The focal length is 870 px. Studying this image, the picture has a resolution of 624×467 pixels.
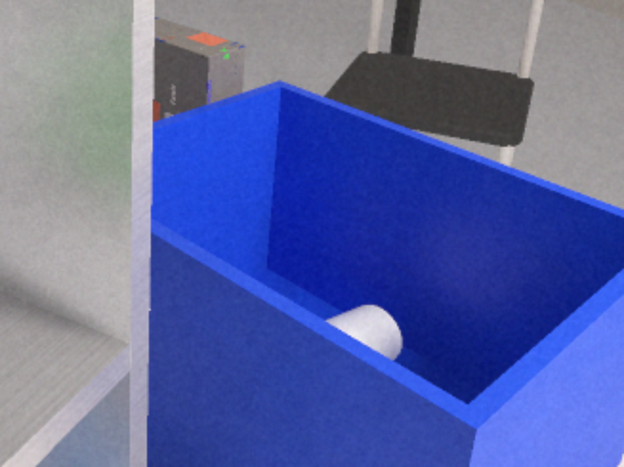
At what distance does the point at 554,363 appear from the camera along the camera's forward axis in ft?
1.77

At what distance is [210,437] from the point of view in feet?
2.11

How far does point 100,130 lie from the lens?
0.39 meters

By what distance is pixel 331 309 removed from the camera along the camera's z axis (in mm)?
932

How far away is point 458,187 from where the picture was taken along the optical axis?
0.78 m

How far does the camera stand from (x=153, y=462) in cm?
70.9

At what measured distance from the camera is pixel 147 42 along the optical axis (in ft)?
1.22
